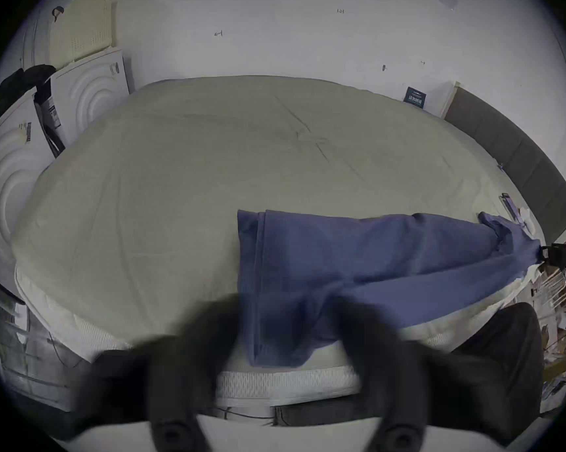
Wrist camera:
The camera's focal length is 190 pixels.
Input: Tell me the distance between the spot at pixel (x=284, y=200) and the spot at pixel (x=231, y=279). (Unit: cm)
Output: roughly 11.4cm
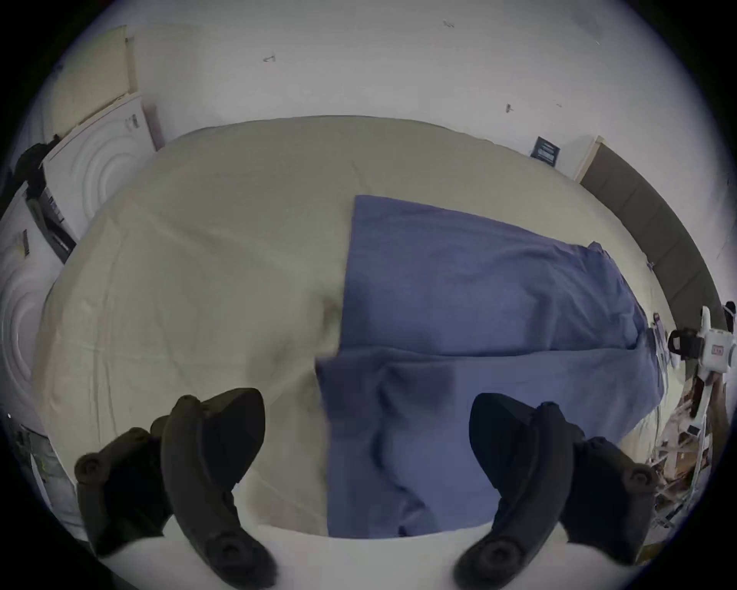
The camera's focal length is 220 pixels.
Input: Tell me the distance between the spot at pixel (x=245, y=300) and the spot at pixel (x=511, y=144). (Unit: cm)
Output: roughly 117.0cm
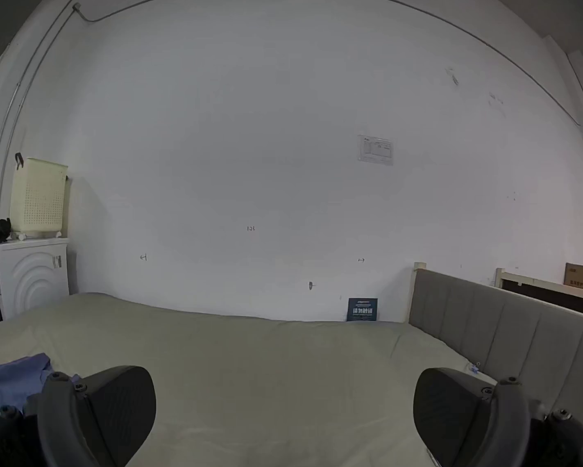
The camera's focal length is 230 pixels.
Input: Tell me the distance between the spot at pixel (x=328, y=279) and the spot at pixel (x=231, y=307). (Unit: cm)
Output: roughly 54.5cm
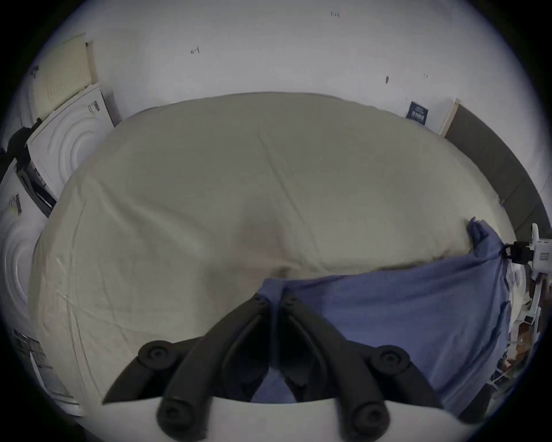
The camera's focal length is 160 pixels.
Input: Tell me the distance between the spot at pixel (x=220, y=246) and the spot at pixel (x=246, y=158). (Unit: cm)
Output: roughly 15.4cm
